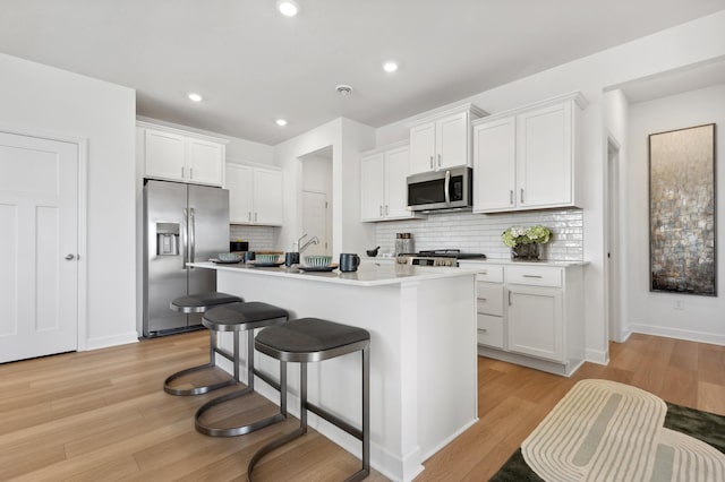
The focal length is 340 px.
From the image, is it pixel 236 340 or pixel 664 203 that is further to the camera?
pixel 664 203

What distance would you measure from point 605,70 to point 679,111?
5.33ft

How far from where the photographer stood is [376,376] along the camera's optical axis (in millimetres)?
1632

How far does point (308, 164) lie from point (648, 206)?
4.86 m

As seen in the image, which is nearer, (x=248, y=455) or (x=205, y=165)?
(x=248, y=455)

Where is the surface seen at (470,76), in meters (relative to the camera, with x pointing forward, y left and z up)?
(3.53, -1.11, 1.69)

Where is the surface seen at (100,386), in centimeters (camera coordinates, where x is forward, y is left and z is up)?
(257, 196, -109)

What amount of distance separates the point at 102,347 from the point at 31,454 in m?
2.05

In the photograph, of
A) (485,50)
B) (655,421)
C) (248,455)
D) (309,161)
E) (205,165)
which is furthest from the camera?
(309,161)

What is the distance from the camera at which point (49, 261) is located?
331 cm

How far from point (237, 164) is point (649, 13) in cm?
484

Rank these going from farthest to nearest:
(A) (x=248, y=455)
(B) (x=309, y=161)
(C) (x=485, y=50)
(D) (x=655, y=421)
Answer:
(B) (x=309, y=161) → (C) (x=485, y=50) → (D) (x=655, y=421) → (A) (x=248, y=455)

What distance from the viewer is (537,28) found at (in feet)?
8.99

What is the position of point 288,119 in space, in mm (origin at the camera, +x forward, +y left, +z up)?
(4766, 1026, 1684)

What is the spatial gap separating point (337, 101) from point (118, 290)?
3.23m

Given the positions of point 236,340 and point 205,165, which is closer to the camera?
point 236,340

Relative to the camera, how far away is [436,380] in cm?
175

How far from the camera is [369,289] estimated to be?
65.7 inches

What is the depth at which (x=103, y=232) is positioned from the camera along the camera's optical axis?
359 cm

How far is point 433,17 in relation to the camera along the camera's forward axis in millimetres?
2619

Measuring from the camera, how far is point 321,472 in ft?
5.14

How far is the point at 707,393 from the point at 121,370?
445cm

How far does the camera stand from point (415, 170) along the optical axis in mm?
4051
